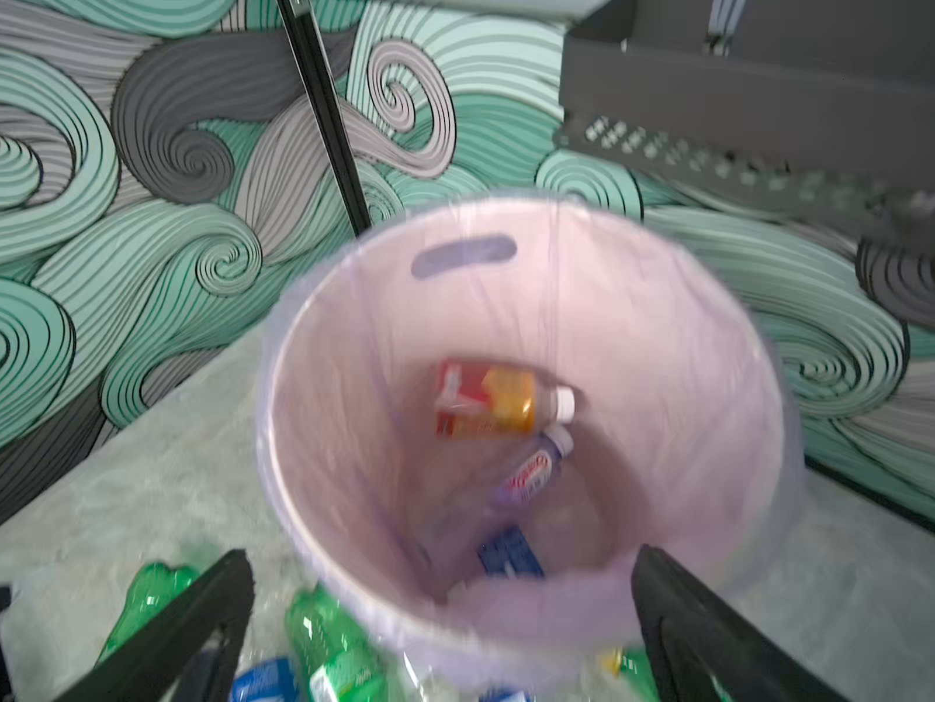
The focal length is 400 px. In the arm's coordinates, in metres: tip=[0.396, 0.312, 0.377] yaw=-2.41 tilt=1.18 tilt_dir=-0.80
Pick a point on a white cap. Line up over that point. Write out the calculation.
White cap: pixel (555, 432)
Going straight down, the gripper lands at: (456, 620)
Offset right in the picture ≈ 0.090 m
Offset up in the picture ≈ 0.164 m
Picture right, in the arm's axes = (cos(yaw), sin(yaw)) = (cos(-2.41), sin(-2.41)) = (-0.744, -0.668)
Picture up, in the arm's axes = (-sin(yaw), cos(yaw)) = (0.668, -0.744)
Move = offset right · picture right + offset up · picture up = 0.090 · (-0.744, -0.668) + 0.164 · (0.668, -0.744) = (0.043, -0.182) m
Goal = tip + move = (0.396, 0.312) + (0.043, -0.182) = (0.439, 0.130) m
Length of the move = √(0.043² + (-0.182)²) = 0.187 m
Lined up before the move (within 0.02 m)? 0.187 ≥ 0.02, so no
